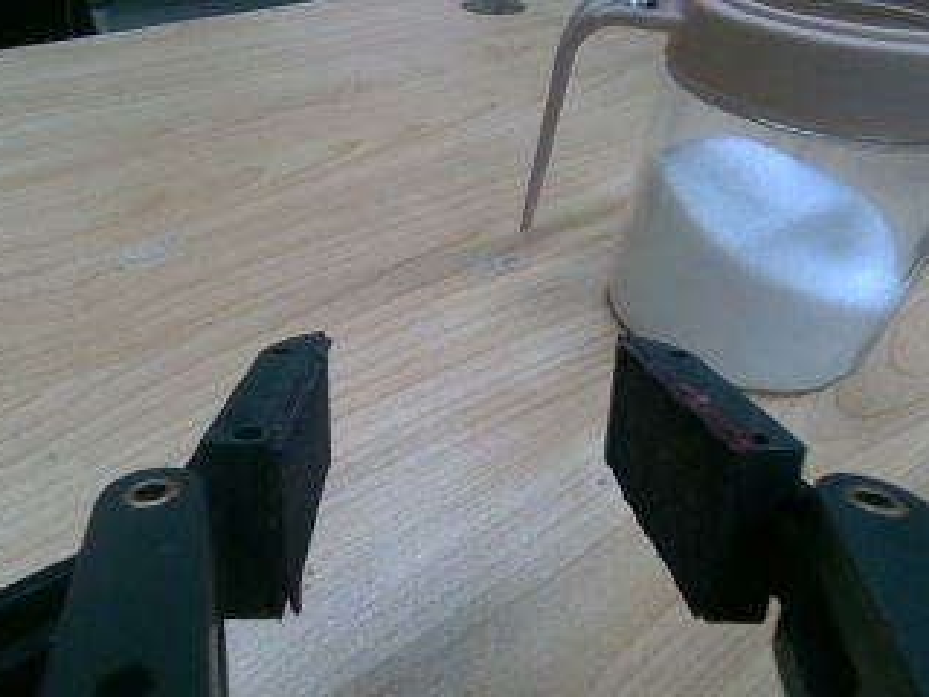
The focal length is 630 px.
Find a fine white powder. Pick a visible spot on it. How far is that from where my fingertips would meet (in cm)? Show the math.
Where the fingertips would meet: at (463, 390), depth ~ 11.4 cm
Fine white powder: at (756, 280), depth ~ 15.9 cm
Ahead = object depth - fingertip depth = 15.9 - 11.4 = 4.5 cm
Right of the fingertips ~ 7.8 cm
Down from the fingertips ~ -2.5 cm
Total distance = sqrt(ahead**2 + right**2 + down**2) = sqrt(4.5**2 + 7.8**2 + (-2.5)**2) = 9.3 cm
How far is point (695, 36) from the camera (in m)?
0.143
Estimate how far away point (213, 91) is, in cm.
34.2
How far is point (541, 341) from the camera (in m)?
0.195
